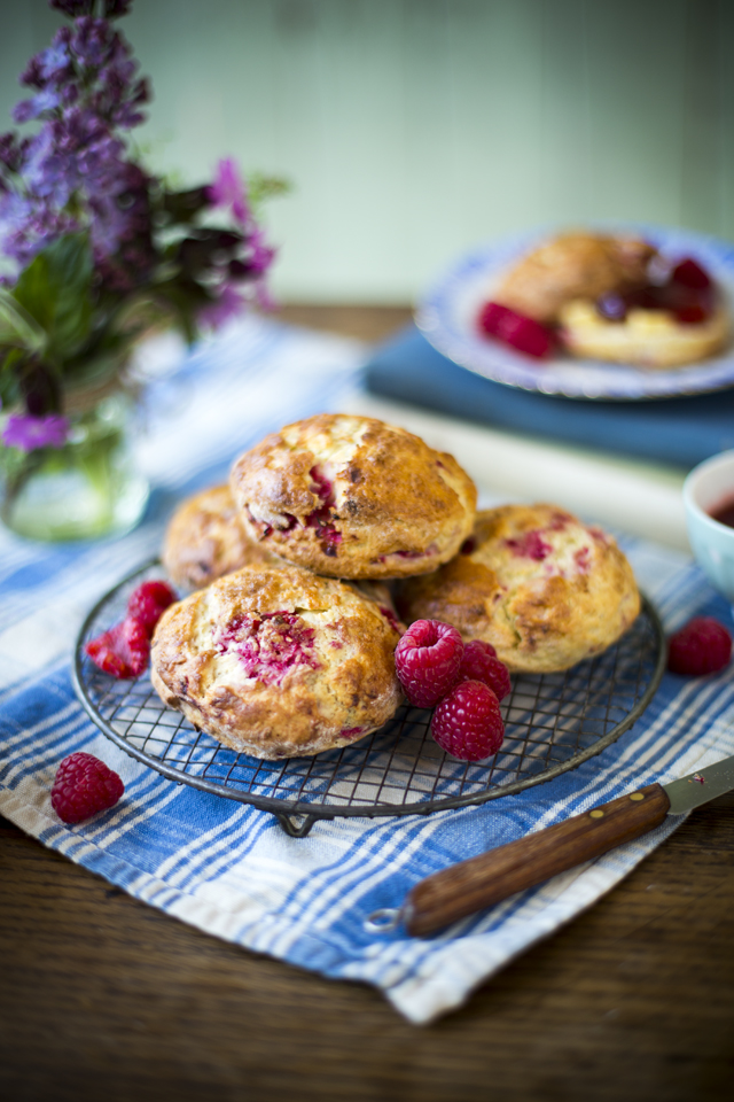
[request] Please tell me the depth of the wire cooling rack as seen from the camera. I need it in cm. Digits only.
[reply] 38.1
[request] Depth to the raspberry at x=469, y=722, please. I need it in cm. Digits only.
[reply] 35.8
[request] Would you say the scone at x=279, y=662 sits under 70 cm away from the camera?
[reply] Yes.
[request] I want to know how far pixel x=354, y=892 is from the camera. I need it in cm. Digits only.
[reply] 34.6
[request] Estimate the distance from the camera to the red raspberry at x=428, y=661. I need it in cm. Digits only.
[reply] 35.8
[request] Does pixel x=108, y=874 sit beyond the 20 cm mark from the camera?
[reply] Yes.
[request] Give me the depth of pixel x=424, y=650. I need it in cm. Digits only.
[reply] 35.9
